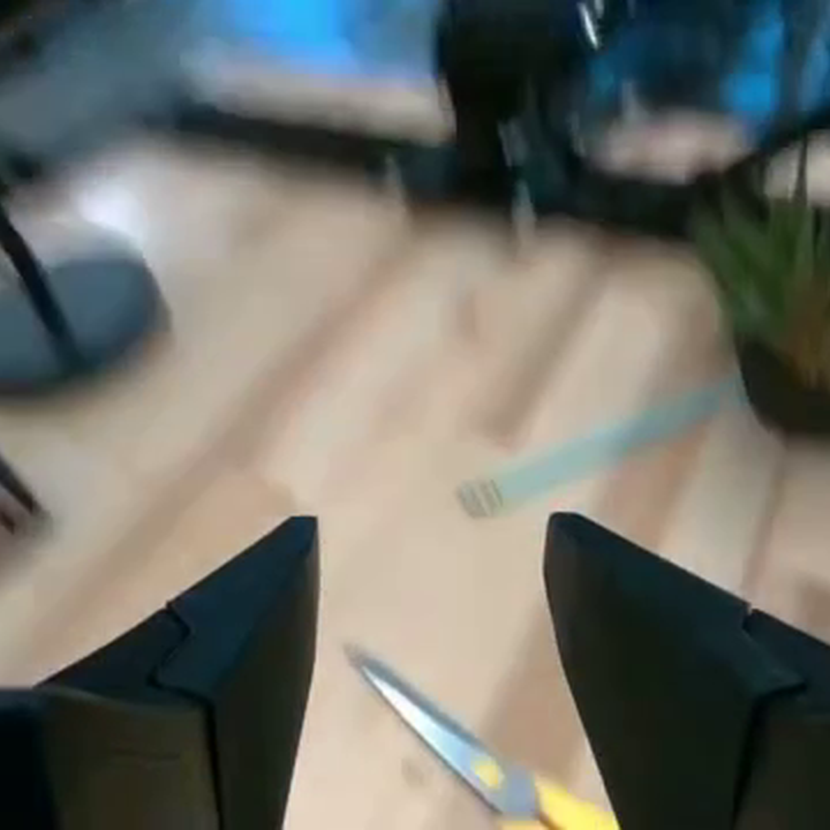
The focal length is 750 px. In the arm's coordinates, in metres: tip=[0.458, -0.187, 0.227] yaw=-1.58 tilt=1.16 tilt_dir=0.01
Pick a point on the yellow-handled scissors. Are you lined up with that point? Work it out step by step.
Yellow-handled scissors: pixel (540, 794)
Where the gripper would land if lowered vertically: below the picture
Gap right in the picture ≈ 0.047 m
Gap up in the picture ≈ 0.043 m
Picture right, in the arm's axes = (cos(yaw), sin(yaw)) = (cos(-1.58), sin(-1.58)) = (-0.009, -1.000)
Picture up, in the arm's axes = (-sin(yaw), cos(yaw)) = (1.000, -0.009)
Move = gap right × picture right + gap up × picture up = 0.047 × (-0.009, -1.000) + 0.043 × (1.000, -0.009) = (0.043, -0.047) m
New position = tip + move = (0.458, -0.187) + (0.043, -0.047) = (0.501, -0.234) m
Distance to move = √(0.043² + (-0.047)²) = 0.064 m
Lined up (within 0.02 m)? 0.064 ≥ 0.02, so no
